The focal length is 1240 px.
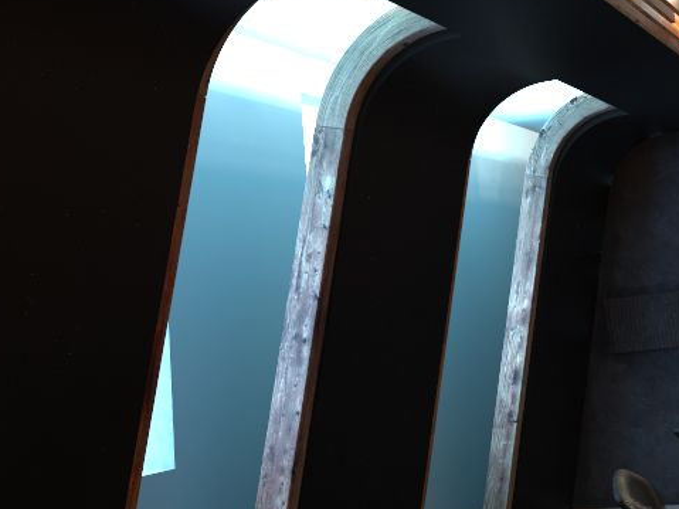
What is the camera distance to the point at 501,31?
622 cm

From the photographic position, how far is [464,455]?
10.3 m

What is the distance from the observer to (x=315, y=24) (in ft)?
25.7

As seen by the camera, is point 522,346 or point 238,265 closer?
point 238,265

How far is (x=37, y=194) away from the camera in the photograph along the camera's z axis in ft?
14.7

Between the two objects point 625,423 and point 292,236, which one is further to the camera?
point 625,423

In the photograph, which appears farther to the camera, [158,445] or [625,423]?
[625,423]

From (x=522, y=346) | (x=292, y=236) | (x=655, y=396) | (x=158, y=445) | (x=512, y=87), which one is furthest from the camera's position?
(x=655, y=396)

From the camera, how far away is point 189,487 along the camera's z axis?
7.02 meters

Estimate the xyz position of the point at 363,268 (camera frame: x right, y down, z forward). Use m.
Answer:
(0.13, 0.07, 6.80)

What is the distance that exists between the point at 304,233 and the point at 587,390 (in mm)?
5085

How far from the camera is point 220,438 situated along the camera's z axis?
24.0 ft

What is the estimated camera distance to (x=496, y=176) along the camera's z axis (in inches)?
465

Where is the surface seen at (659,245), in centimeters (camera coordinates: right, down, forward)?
(272, -6, 1060)

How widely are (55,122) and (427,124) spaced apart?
10.1 feet

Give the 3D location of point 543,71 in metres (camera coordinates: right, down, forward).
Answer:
(1.21, -1.07, 7.32)

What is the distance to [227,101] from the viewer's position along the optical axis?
7702mm

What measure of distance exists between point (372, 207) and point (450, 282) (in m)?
1.29

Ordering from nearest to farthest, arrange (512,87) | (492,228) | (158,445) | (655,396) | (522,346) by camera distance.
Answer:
(158,445)
(512,87)
(522,346)
(655,396)
(492,228)

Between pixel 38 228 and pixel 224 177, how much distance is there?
10.2ft

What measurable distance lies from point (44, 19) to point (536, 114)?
26.9 feet

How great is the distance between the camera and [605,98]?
8421 mm

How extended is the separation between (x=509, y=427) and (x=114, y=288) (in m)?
5.10
